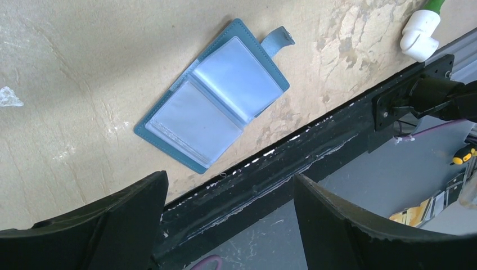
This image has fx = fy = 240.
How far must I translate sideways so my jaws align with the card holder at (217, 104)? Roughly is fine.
Left by 2cm

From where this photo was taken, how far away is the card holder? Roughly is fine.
27cm

